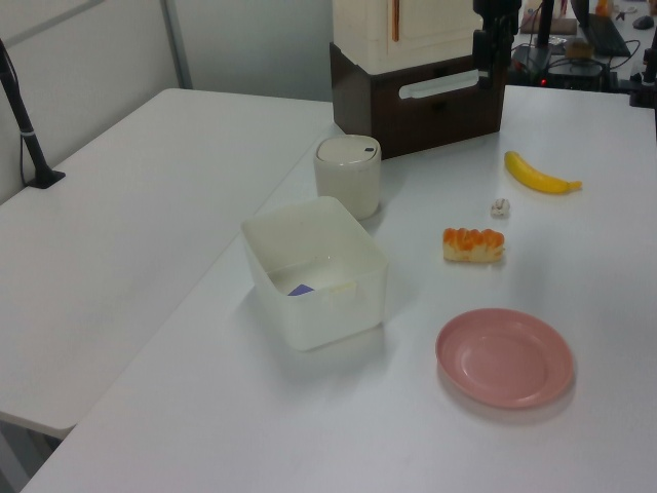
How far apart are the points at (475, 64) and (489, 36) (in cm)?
4.8
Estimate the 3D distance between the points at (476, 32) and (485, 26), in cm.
2.8
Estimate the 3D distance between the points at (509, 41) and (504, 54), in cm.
2.6
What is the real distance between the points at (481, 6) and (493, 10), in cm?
1.9
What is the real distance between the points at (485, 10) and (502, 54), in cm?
13.3
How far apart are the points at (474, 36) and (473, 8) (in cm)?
5.4
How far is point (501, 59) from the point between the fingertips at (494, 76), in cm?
4.6
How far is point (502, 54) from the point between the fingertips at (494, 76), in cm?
4.8
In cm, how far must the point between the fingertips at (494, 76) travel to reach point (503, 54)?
4.8
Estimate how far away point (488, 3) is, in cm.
95.3
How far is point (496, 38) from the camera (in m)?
0.99
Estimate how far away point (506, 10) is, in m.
0.95
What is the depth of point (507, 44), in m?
1.06
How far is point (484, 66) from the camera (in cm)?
97.9
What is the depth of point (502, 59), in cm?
108.2
